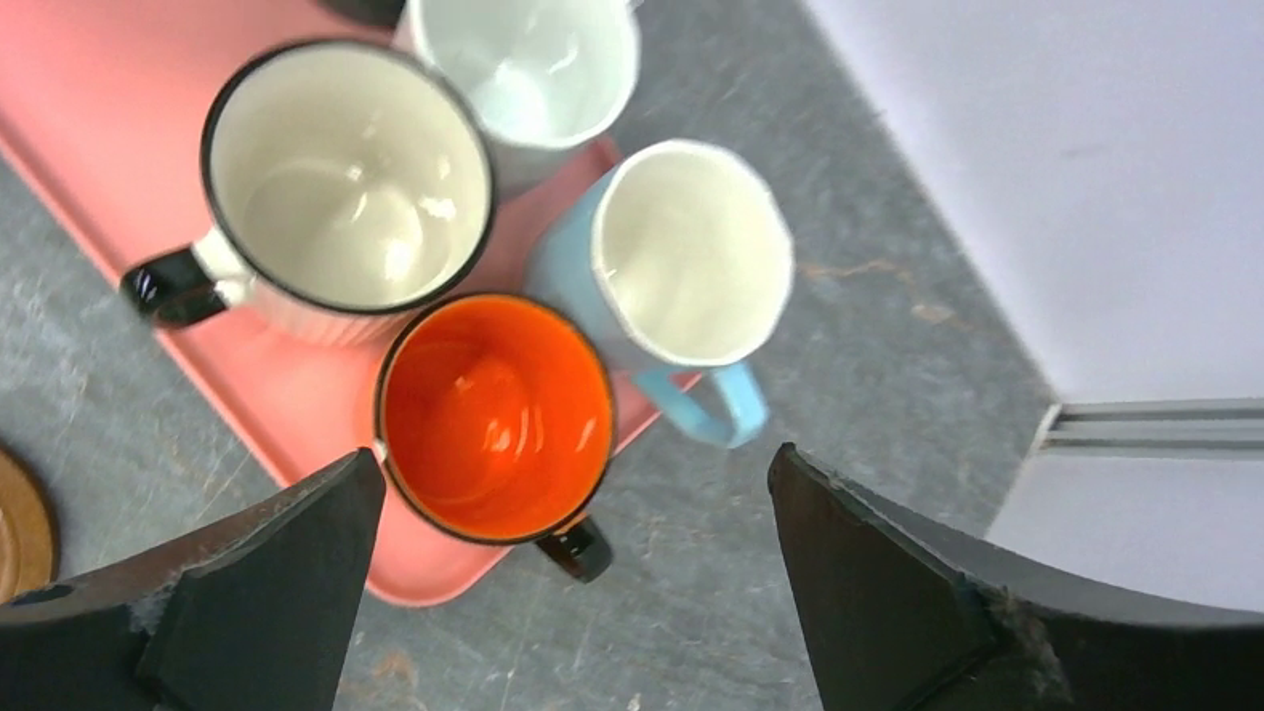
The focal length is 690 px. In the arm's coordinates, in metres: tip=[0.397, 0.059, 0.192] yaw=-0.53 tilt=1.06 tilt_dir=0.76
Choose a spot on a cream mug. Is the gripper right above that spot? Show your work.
Cream mug: at (343, 152)
Where the gripper would land: (405, 461)
Offset right in the image ≈ -0.033 m
Offset up in the image ≈ 0.128 m
Image right, in the arm's axes = (cos(yaw), sin(yaw)) = (cos(-0.53), sin(-0.53)) = (0.863, -0.506)
Image up, in the arm's axes = (-sin(yaw), cos(yaw)) = (0.506, 0.863)
Move = offset right * image right + offset up * image up = -0.033 * (0.863, -0.506) + 0.128 * (0.506, 0.863) = (0.036, 0.127) m
Goal = tip + move = (0.397, 0.059) + (0.036, 0.127) = (0.433, 0.186) m
Distance to move = sqrt(0.036^2 + 0.127^2) = 0.132 m
Lined up (within 0.02 m)? 0.132 >= 0.02, so no
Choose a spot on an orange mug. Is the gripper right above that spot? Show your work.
Orange mug: at (494, 396)
Where the gripper would land: (405, 461)
Offset right in the image ≈ 0.040 m
Offset up in the image ≈ 0.030 m
Image right, in the arm's axes = (cos(yaw), sin(yaw)) = (cos(-0.53), sin(-0.53)) = (0.863, -0.506)
Image up, in the arm's axes = (-sin(yaw), cos(yaw)) = (0.506, 0.863)
Move = offset right * image right + offset up * image up = 0.040 * (0.863, -0.506) + 0.030 * (0.506, 0.863) = (0.050, 0.006) m
Goal = tip + move = (0.397, 0.059) + (0.050, 0.006) = (0.447, 0.065) m
Distance to move = sqrt(0.050^2 + 0.006^2) = 0.050 m
Lined up (within 0.02 m)? 0.050 >= 0.02, so no
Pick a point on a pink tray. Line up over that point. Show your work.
Pink tray: at (84, 80)
Where the gripper would land: (405, 461)
Offset right in the image ≈ -0.128 m
Offset up in the image ≈ 0.147 m
Image right, in the arm's axes = (cos(yaw), sin(yaw)) = (cos(-0.53), sin(-0.53)) = (0.863, -0.506)
Image up, in the arm's axes = (-sin(yaw), cos(yaw)) = (0.506, 0.863)
Move = offset right * image right + offset up * image up = -0.128 * (0.863, -0.506) + 0.147 * (0.506, 0.863) = (-0.036, 0.192) m
Goal = tip + move = (0.397, 0.059) + (-0.036, 0.192) = (0.361, 0.251) m
Distance to move = sqrt((-0.036)^2 + 0.192^2) = 0.195 m
Lined up to begin with (within 0.02 m)? 0.195 >= 0.02, so no
